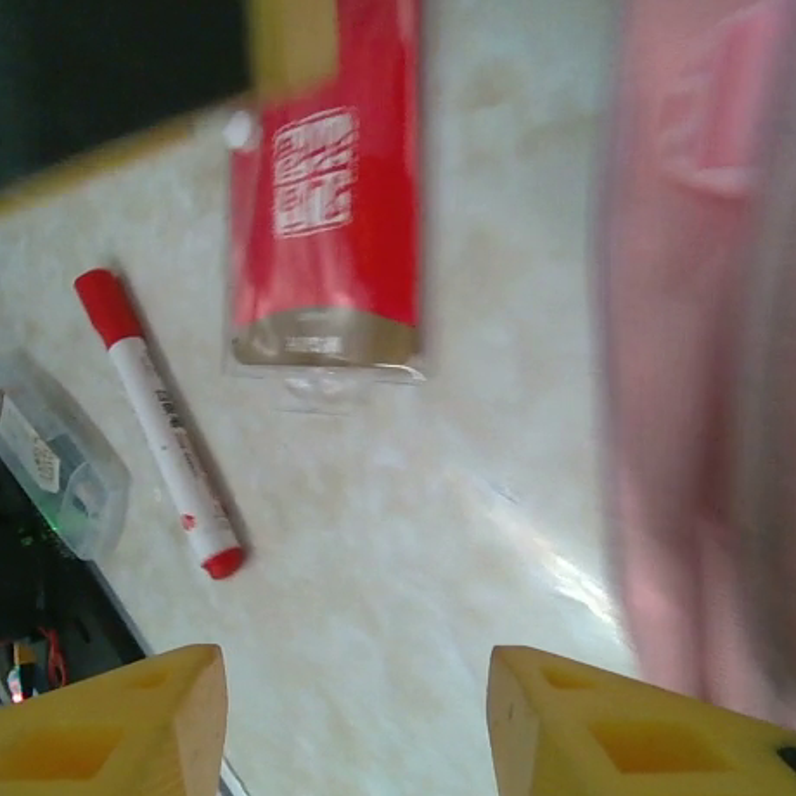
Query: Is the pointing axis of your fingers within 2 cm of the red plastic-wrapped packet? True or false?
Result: False
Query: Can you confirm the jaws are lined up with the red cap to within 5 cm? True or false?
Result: False
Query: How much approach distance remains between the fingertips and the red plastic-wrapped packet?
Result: That'd be 15.8 cm.
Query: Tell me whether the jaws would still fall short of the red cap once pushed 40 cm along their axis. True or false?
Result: False
